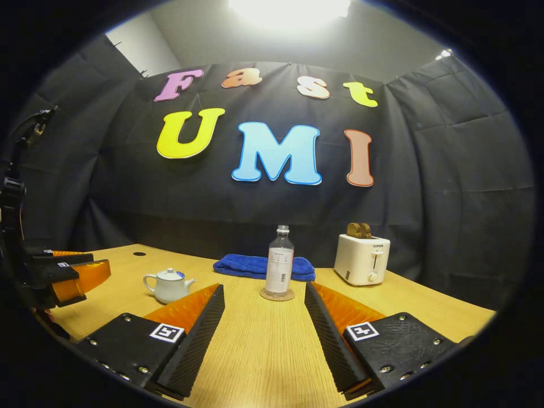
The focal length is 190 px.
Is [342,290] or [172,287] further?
[342,290]

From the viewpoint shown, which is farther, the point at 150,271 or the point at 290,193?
the point at 290,193

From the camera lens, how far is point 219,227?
0.66 m

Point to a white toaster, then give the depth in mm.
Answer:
(362, 260), 442 mm

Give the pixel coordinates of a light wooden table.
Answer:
[262,351]

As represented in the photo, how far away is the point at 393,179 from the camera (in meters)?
0.72

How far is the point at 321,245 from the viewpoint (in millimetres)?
676

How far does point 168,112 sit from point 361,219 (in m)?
1.09

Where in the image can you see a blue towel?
[251,266]

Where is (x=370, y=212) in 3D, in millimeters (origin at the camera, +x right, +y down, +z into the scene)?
(427, 40, 701)

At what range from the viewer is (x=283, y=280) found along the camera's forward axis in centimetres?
37.6

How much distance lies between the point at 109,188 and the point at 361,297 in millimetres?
1106

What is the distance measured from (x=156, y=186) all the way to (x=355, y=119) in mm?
1005

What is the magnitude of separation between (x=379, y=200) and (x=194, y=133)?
892mm

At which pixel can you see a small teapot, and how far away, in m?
(168, 285), 0.259 m

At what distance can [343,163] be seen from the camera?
716 millimetres

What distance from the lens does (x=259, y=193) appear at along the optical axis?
2.195 feet

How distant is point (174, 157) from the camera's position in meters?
0.66

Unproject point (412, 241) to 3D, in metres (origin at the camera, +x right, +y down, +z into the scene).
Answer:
(0.703, 0.201, 0.681)

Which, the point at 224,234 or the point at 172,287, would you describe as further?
the point at 224,234

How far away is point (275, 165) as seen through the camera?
68.2cm
